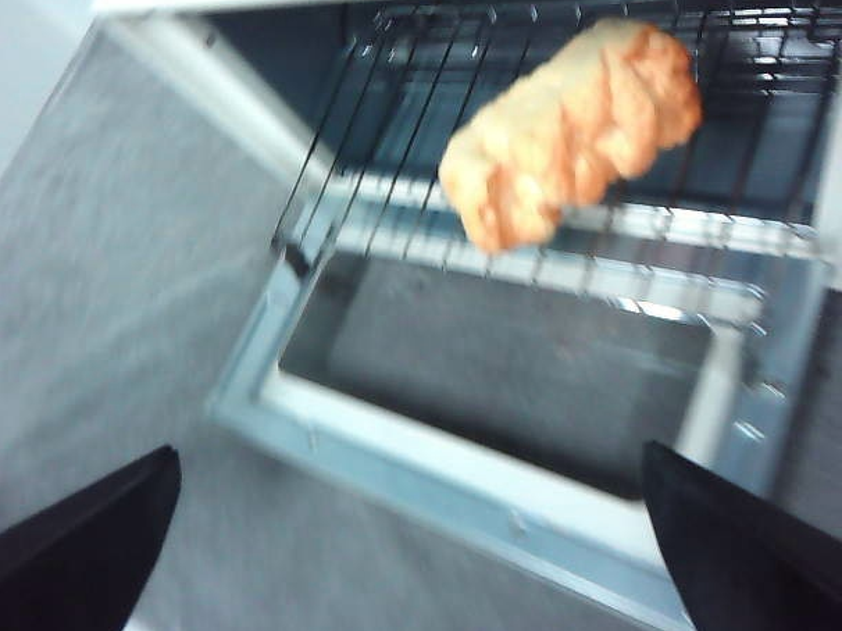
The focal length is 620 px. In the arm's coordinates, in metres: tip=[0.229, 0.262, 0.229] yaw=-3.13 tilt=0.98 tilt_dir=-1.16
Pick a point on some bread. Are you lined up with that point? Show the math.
Bread: at (573, 128)
Going straight down, the gripper lands at: (622, 564)
Offset right in the picture ≈ 0.027 m, after correcting for the viewing angle (in raw pixels, the point is left of the landing spot)
Offset up in the picture ≈ 0.141 m
Picture right, in the arm's axes = (cos(yaw), sin(yaw)) = (cos(-3.13), sin(-3.13)) = (-1.000, -0.012)
Picture up, in the arm's axes = (-sin(yaw), cos(yaw)) = (0.012, -1.000)
Move = offset right × picture right + offset up × picture up = 0.027 × (-1.000, -0.012) + 0.141 × (0.012, -1.000) = (-0.025, -0.141) m
Goal = tip + move = (0.229, 0.262) + (-0.025, -0.141) = (0.204, 0.121) m
Length of the move = √((-0.025)² + (-0.141)²) = 0.143 m
Lined up (within 0.02 m)? 0.143 ≥ 0.02, so no
